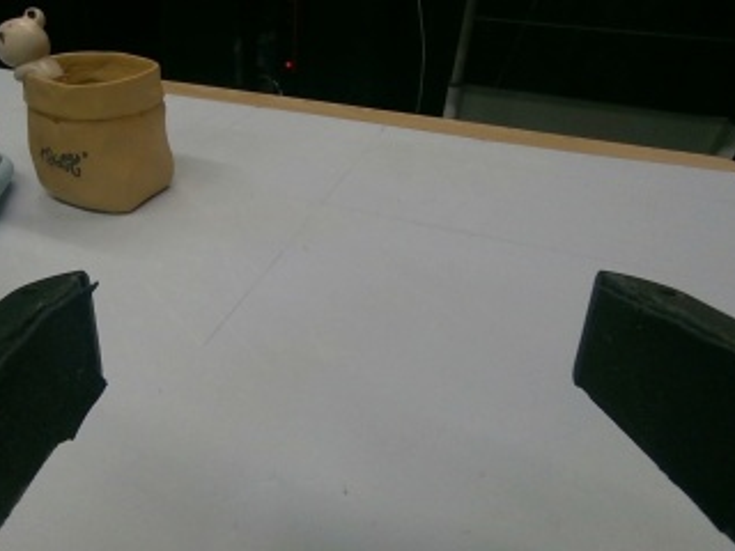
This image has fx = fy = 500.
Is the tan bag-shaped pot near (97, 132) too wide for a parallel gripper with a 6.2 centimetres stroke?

Yes.

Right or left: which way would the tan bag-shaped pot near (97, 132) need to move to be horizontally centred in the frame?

right

